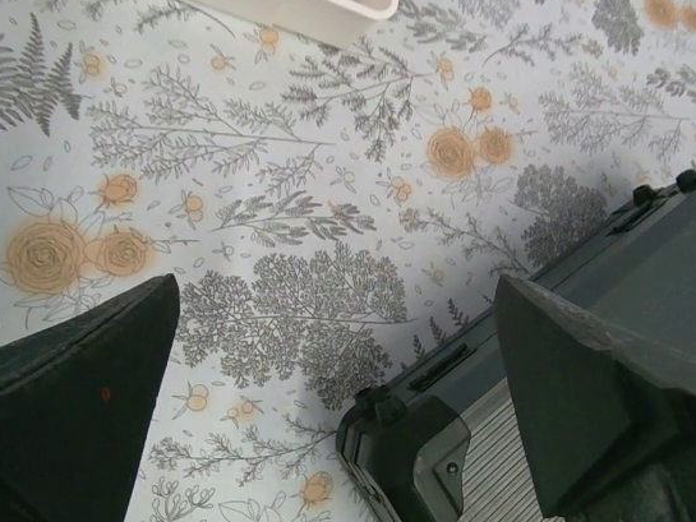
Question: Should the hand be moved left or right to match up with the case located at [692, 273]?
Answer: right

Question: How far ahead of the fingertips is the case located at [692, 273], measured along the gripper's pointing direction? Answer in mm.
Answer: 110

